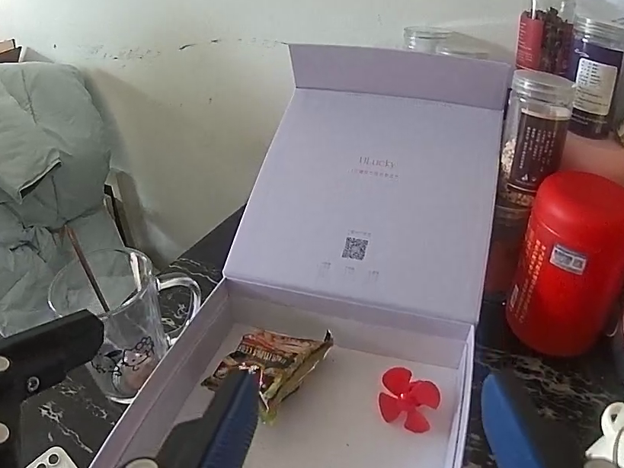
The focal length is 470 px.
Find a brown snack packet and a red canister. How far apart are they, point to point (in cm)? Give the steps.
Brown snack packet: at (282, 359), depth ≈ 34.4 cm
Red canister: at (587, 228), depth ≈ 33.9 cm
Offset across the image ≈ 25.7 cm
Depth offset = 34.4 − 33.9 = 0.5 cm
Straight-line distance = √(offset across the image² + depth offset²) = √(25.7² + 0.5²) = 25.7 cm
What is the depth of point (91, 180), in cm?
81.8
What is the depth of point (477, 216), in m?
0.404
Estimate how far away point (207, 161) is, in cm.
78.9
